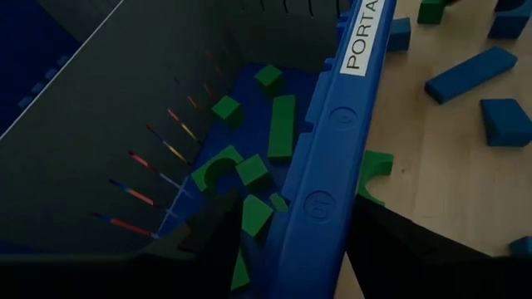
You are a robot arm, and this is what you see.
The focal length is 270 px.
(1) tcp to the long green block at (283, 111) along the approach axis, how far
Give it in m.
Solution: 0.223 m.
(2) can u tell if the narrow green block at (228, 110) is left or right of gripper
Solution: Left.
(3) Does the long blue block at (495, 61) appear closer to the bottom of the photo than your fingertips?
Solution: No.
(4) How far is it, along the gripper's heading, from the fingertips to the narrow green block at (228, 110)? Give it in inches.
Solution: 9.3 in.
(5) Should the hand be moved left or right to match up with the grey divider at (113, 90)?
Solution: Left.
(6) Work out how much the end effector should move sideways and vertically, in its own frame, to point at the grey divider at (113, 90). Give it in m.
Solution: Left by 0.140 m; up by 0.027 m.
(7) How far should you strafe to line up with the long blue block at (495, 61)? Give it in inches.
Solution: Right by 9.9 in.
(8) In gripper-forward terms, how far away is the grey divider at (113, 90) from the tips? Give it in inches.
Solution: 5.1 in.
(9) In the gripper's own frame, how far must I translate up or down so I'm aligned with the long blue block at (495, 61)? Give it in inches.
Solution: Up by 1.9 in.
